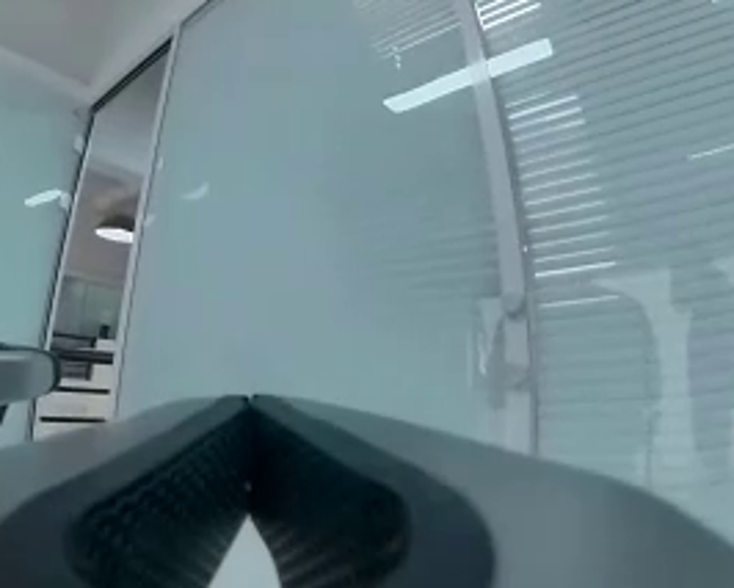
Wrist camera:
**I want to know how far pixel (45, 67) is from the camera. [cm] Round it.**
143 centimetres

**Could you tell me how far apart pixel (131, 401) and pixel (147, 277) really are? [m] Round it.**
0.34 metres

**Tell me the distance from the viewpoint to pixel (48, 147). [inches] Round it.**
58 inches

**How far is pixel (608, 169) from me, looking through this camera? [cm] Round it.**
50 centimetres

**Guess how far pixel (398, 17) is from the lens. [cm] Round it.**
69 centimetres

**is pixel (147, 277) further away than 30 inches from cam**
yes

